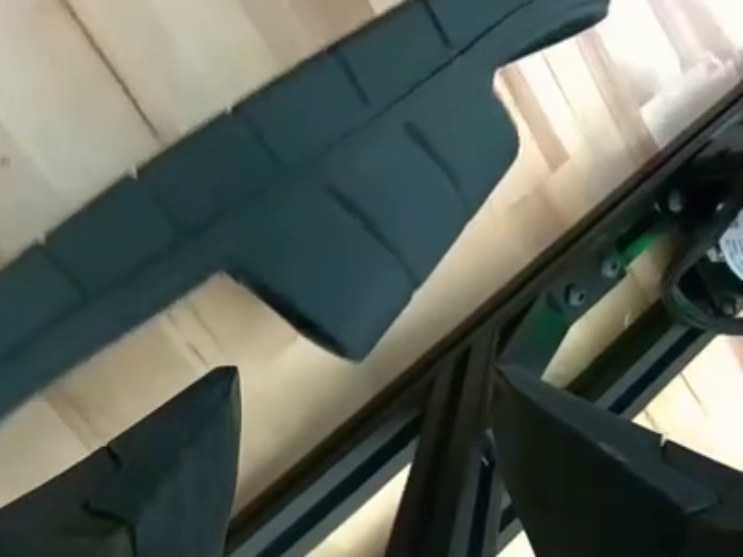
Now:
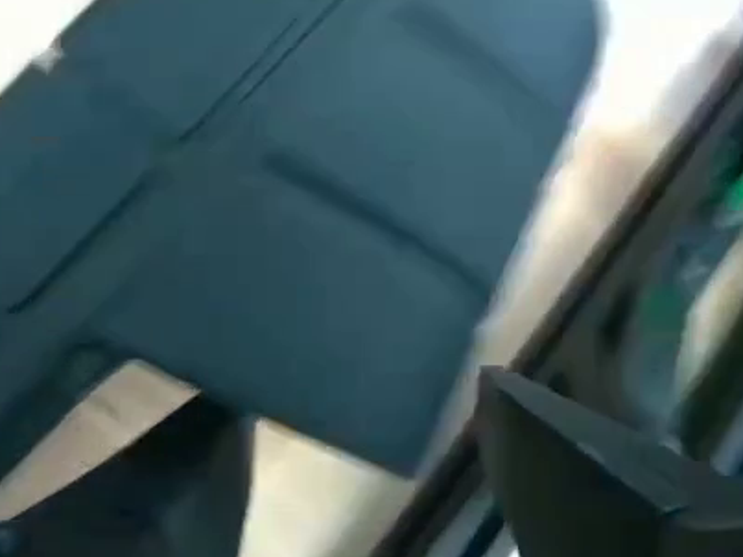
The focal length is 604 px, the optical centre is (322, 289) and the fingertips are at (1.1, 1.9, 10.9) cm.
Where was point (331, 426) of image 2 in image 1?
[324, 322]
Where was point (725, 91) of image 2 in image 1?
[638, 181]
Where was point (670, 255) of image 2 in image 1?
[561, 289]
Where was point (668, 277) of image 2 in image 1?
[555, 304]
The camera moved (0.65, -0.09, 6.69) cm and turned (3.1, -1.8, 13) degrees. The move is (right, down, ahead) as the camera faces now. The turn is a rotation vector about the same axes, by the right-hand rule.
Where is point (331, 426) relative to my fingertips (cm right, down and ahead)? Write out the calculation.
Match in image 1: (324, 322)
Lens distortion: small
Corrected for the turn = (324, 322) rotated by (-3.1, 1.8, -13) degrees = (354, 351)
Disparity in y = 351 - 426 = -75 px
Pixels from centre = 351 - 289 = 62 px
Depth = (focal length · move down - pixels from centre · move ahead) / disparity = (604 · (-0.09) - 62 · 6.69) / (-75) = (-54.36 - 414.78) / (-75) = -469.14 / (-75) = 6.3 cm
Right of the camera = (x - centre x) · depth / focal length = (331 - 322) · 6.3 / 604 = 0.1 cm
Down from the camera = (y - centre y) · depth / focal length = (426 - 289) · 6.3 / 604 = 1.4 cm
Offset = (right, down, depth) - fingertips = (0.1, 1.4, 6.3) - (1.1, 1.9, 10.9) = (-1.0, -0.5, -4.6) cm
Is that point where the fingertips would close? no
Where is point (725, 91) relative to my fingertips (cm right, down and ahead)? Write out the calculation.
Match in image 1: (638, 181)
Lens distortion: small
Corrected for the turn = (638, 181) rotated by (-3.1, 1.8, -13) degrees = (630, 142)
Disparity in x = 630 - 725 = -95 px
Pixels from centre = 630 - 322 = 308 px
Depth = (focal length · move right - pixels from centre · move ahead) / disparity = (604 · 0.65 - 308 · 6.69) / (-95) = (392.6 - 2060.52) / (-95) = -1667.92 / (-95) = 17.6 cm
Right of the camera ≈ 11.9 cm
Down from the camera ≈ -5.8 cm
Offset = (right, down, depth) - fingertips = (11.9, -5.8, 17.6) - (1.1, 1.9, 10.9) = (10.8, -7.7, 6.7) cm
Is that point where the fingertips would close? no
